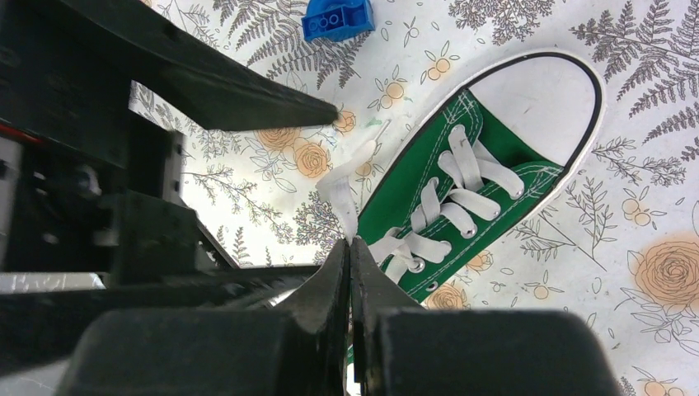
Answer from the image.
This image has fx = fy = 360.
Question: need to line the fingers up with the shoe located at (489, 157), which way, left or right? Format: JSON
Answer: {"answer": "right"}

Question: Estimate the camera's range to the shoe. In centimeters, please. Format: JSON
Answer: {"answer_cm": 20.2}

